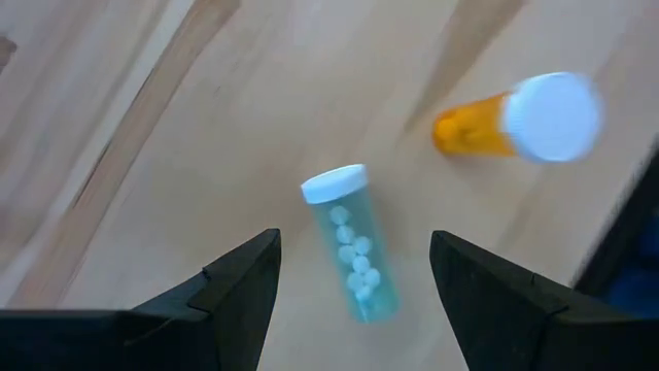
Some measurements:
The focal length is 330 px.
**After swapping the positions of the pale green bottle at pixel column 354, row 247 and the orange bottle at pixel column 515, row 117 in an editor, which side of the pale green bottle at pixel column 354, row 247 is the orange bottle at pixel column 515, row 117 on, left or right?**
left

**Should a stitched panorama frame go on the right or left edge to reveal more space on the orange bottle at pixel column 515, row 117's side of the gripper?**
right

